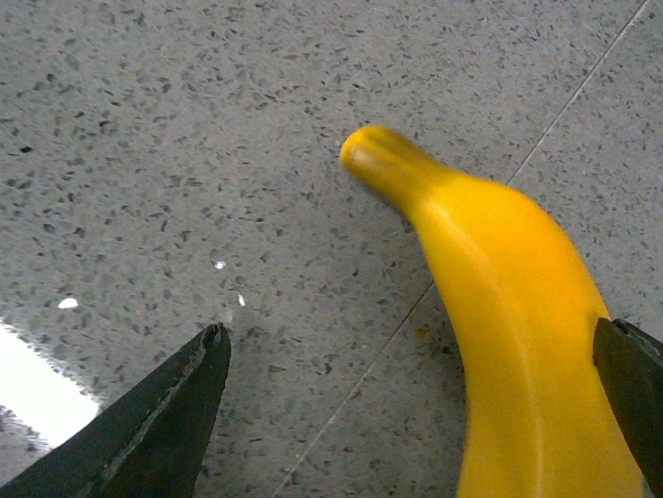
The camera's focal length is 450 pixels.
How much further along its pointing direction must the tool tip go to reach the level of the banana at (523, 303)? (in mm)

Approx. 8 millimetres

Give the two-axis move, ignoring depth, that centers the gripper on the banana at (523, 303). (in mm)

31 millimetres right / 2 millimetres up

